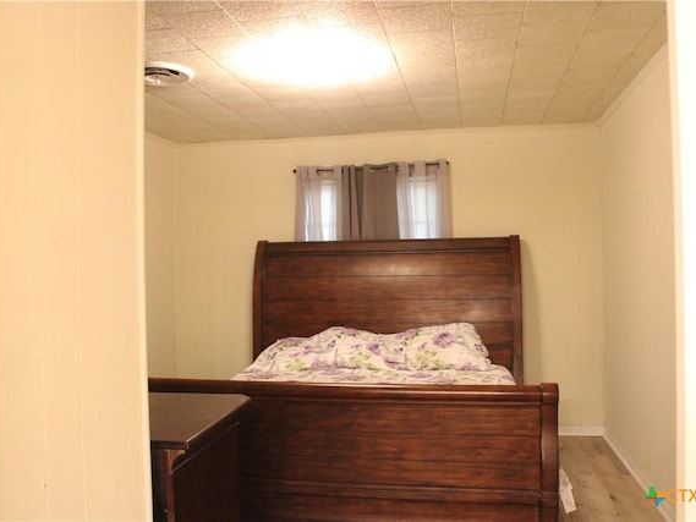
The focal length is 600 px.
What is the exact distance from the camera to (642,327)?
3256 mm

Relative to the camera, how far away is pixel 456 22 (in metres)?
2.39

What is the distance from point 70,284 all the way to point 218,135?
370cm

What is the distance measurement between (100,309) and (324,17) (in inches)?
66.0

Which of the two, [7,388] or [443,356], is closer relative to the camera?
[7,388]

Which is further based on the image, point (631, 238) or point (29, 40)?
point (631, 238)

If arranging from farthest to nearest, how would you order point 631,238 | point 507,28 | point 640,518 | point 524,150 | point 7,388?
1. point 524,150
2. point 631,238
3. point 640,518
4. point 507,28
5. point 7,388

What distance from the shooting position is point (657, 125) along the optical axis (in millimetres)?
2951

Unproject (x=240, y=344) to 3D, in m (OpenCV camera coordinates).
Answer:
(-0.86, 0.66, 4.78)

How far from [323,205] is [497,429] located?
2.47 meters

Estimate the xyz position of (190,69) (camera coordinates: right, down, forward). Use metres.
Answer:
(-0.77, -0.94, 2.93)

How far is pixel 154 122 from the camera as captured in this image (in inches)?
162

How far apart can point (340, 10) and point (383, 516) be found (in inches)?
84.6

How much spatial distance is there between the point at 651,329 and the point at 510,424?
1.06 metres

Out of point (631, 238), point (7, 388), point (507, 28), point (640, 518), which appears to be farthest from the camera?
point (631, 238)

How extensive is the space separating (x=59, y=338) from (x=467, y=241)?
350 centimetres

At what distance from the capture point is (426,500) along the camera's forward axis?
8.68 ft

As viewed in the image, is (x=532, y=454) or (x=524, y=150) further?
(x=524, y=150)

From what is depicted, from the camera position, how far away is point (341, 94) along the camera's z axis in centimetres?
348

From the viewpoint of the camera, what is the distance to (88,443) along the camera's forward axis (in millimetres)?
1035

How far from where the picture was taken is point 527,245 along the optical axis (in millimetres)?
4363

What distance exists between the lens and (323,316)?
433 cm

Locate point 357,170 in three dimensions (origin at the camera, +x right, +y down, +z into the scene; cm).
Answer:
(8, -69, 452)
